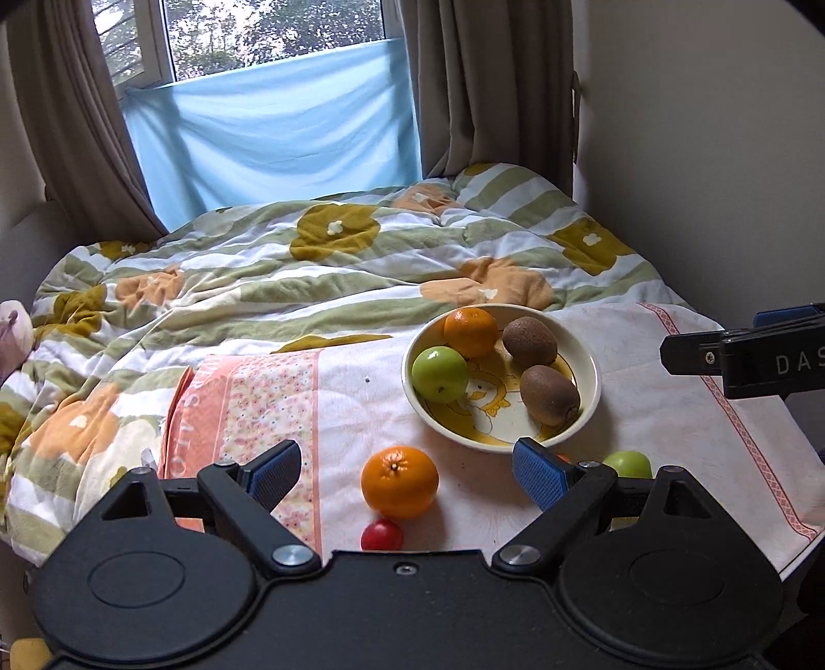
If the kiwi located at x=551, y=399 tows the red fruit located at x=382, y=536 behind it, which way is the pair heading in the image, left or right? right
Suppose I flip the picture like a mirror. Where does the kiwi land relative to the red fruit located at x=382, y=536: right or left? left
